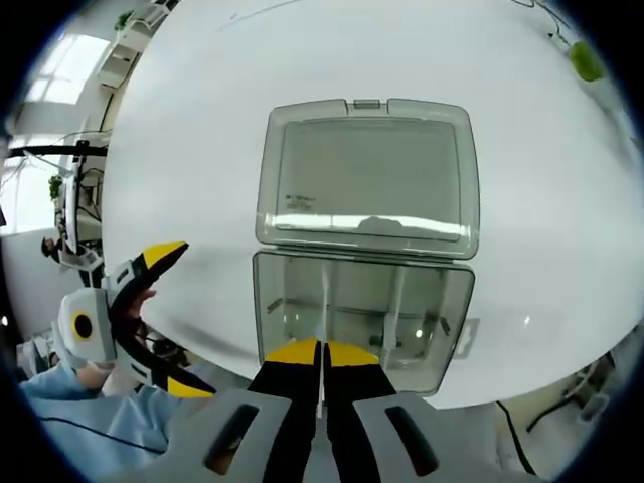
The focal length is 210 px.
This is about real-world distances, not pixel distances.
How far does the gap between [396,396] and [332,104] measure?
0.185 meters

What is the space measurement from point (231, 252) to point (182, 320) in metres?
0.169

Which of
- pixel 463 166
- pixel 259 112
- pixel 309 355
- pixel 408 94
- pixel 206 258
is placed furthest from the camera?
pixel 206 258

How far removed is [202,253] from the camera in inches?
9.09

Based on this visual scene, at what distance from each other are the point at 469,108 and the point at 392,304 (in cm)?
20.0

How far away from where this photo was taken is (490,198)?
0.140m

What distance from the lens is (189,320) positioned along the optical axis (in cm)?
26.0

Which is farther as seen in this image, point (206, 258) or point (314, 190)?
point (206, 258)

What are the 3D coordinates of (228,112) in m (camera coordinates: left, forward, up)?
(0.111, 0.199, 0.160)

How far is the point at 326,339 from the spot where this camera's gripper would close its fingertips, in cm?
7.9

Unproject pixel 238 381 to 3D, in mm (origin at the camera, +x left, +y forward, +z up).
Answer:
(122, 250, -199)

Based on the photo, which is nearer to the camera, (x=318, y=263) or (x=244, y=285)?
(x=318, y=263)

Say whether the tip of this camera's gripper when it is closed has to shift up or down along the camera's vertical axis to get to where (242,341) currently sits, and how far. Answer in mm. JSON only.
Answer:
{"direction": "down", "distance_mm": 56}

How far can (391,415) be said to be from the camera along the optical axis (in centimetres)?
5.2

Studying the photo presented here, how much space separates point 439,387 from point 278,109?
26.8cm

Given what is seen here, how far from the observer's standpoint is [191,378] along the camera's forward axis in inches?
5.60

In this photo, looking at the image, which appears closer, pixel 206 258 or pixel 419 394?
pixel 419 394

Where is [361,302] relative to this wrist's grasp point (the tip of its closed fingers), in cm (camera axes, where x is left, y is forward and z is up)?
(-3.1, 5.8, 1.2)

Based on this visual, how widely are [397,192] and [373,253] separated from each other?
0.047 metres

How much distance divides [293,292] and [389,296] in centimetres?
9.0

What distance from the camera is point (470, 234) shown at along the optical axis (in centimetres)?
12.1

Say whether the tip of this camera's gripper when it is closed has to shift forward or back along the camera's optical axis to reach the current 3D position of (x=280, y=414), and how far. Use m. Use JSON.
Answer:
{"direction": "back", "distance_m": 0.077}

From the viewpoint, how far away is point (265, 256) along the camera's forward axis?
0.159 metres

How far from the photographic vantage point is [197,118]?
0.701ft

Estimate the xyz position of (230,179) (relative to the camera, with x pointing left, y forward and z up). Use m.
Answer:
(0.098, 0.207, 0.072)

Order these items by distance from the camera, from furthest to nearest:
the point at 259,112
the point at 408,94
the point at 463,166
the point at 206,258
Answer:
the point at 206,258, the point at 259,112, the point at 408,94, the point at 463,166

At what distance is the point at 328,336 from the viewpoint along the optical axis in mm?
197
